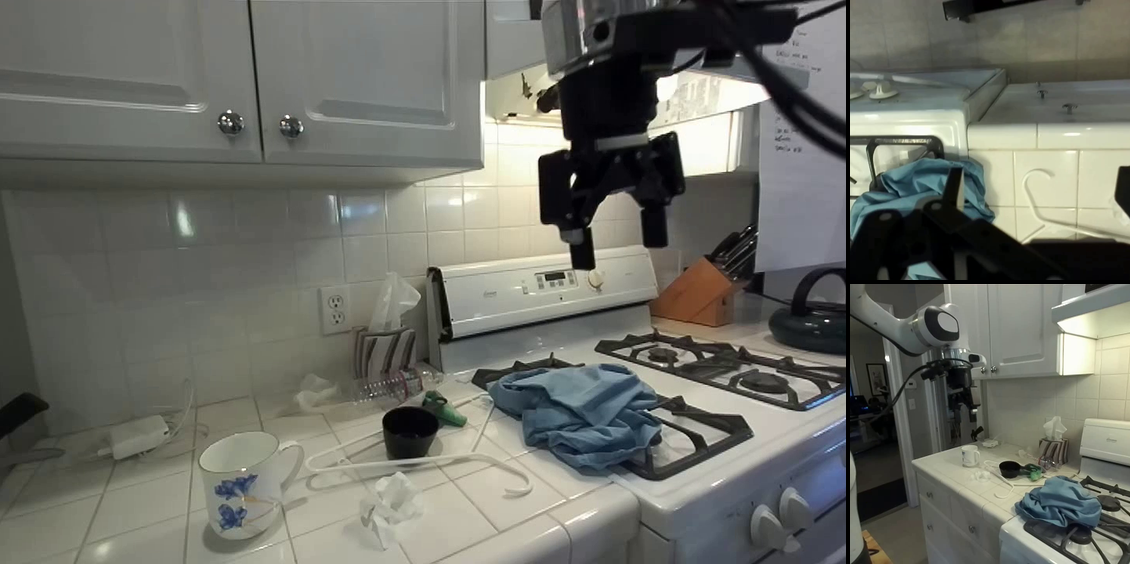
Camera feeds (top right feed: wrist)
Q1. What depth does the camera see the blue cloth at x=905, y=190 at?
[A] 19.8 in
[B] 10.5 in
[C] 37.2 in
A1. A

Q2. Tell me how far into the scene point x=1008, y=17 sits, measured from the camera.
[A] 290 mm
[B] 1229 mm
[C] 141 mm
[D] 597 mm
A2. B

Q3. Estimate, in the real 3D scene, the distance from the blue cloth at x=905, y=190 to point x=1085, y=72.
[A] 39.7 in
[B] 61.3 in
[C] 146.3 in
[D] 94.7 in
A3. A

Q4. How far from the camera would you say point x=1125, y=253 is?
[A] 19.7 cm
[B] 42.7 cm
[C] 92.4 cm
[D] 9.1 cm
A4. D

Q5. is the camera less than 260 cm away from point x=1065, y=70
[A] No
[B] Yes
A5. B

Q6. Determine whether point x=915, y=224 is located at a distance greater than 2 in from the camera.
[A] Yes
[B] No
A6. A

